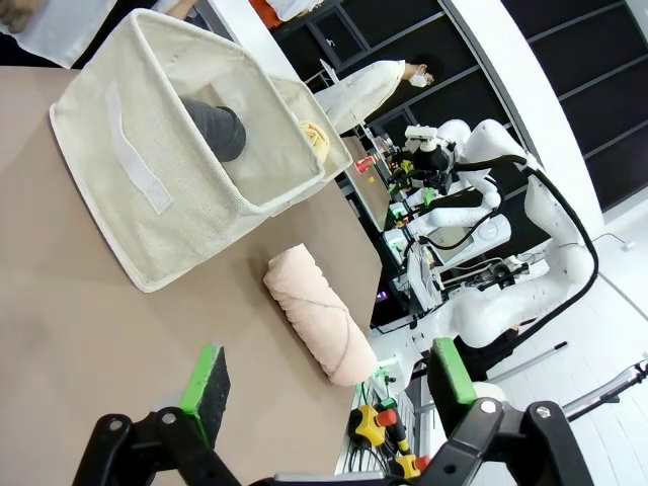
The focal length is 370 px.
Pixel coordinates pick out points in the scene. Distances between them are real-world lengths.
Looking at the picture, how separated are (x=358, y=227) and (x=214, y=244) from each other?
83.5 cm

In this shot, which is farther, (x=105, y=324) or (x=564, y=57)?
(x=564, y=57)

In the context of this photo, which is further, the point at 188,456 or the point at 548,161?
the point at 548,161

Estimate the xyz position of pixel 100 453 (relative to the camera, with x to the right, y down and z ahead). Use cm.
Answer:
(-6.5, 5.9, 8.1)

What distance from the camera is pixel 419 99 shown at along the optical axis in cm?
421.1

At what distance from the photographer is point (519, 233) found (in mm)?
4374

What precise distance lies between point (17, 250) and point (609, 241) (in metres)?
5.034

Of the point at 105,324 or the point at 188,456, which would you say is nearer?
the point at 188,456

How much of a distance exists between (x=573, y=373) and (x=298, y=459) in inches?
118.66

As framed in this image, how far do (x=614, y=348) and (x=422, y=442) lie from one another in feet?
7.845

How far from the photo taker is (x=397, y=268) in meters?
2.078

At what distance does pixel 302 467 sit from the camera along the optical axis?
37.0 cm

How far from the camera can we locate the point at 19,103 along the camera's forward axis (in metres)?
0.238

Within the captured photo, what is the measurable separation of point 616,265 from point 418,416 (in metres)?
3.453

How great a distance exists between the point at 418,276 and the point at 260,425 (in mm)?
2159

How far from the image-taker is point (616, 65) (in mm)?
3157

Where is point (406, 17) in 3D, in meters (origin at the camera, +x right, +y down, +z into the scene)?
(1.034, -2.882, 3.883)

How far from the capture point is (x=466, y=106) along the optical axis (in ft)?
13.423

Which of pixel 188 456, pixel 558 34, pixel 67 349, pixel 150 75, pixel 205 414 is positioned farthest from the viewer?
pixel 558 34

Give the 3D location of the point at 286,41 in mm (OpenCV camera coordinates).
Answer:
(-498, -2757, 4336)

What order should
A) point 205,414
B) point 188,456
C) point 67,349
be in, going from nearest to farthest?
point 188,456 < point 205,414 < point 67,349

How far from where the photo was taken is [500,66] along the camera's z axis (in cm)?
365.4

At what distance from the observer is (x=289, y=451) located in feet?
1.202
